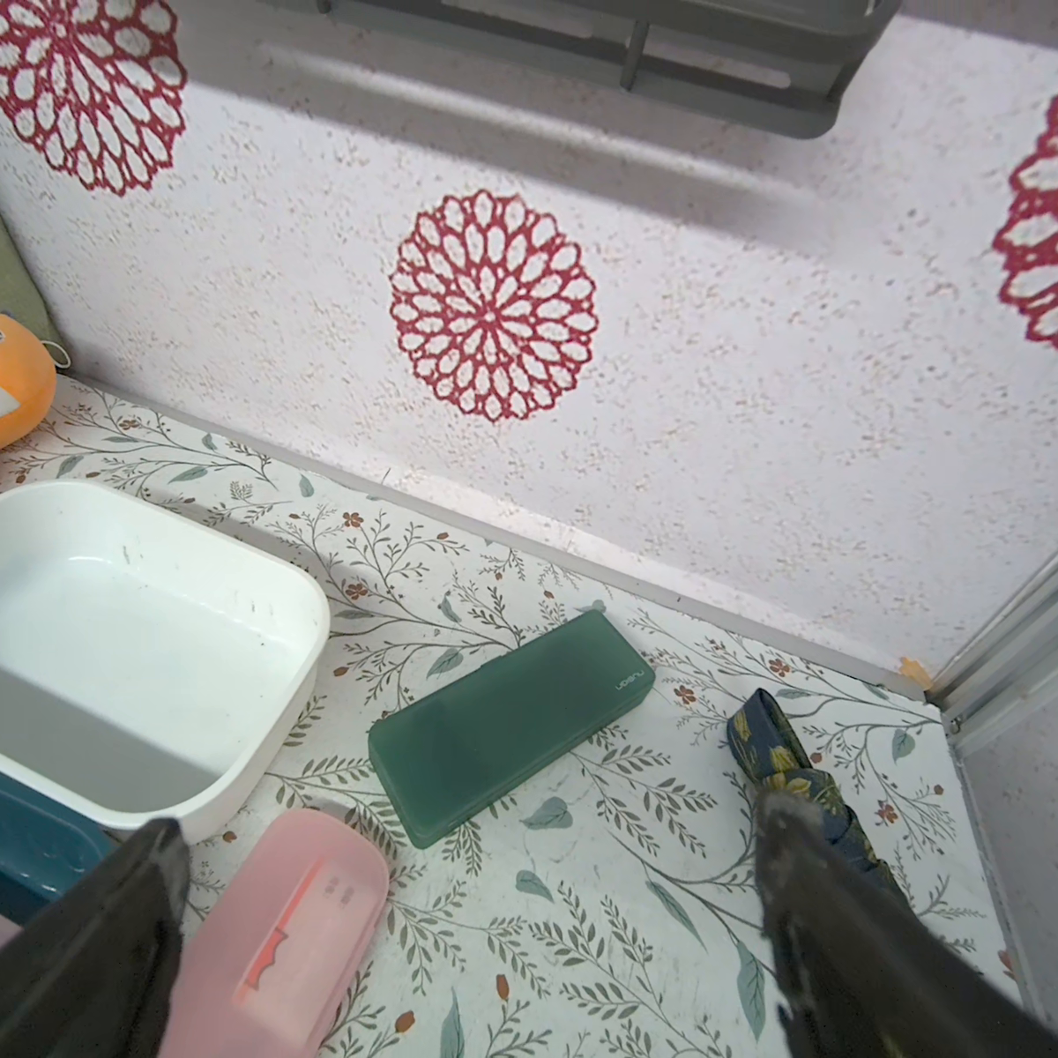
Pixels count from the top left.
Query: in this photo, which way does the pink case at (271, 960) have to slide to end up at the green case at (453, 751): right or left?
Result: right
Query: Down or up in the picture: which way must the green case at (453, 751) go to end up at the pink case at (271, 960)?
Result: down
